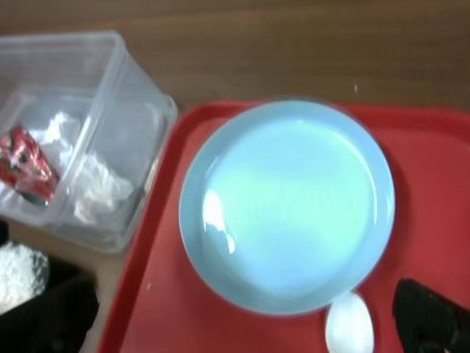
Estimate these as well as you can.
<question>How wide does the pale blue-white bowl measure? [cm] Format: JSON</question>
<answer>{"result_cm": 18}</answer>
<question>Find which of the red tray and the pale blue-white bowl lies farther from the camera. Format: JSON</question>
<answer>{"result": "pale blue-white bowl"}</answer>
